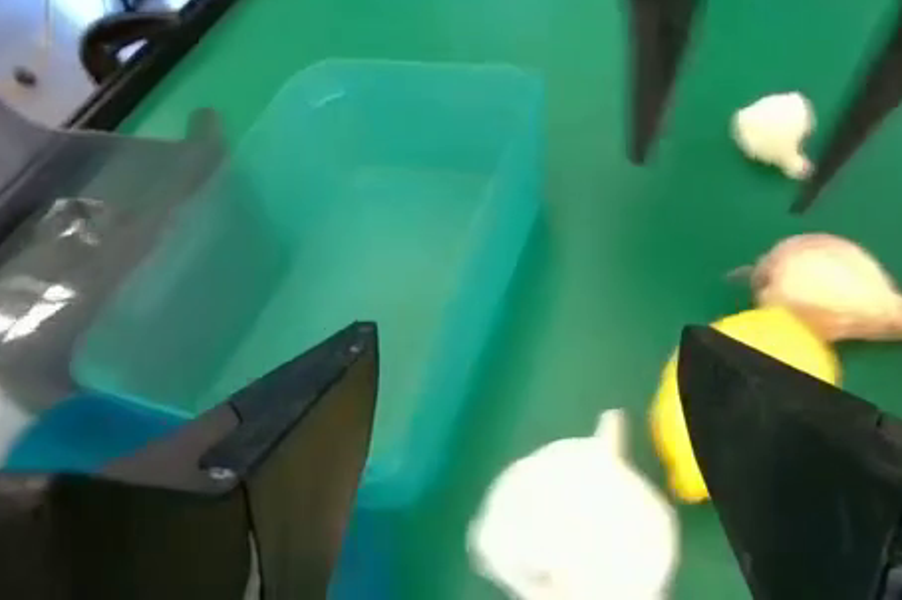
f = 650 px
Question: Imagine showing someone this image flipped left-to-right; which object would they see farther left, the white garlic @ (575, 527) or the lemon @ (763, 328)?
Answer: the lemon

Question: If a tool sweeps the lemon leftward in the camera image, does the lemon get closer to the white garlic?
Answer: yes

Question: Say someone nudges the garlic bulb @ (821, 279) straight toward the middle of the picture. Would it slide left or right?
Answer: left

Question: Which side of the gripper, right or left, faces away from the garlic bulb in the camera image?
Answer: left

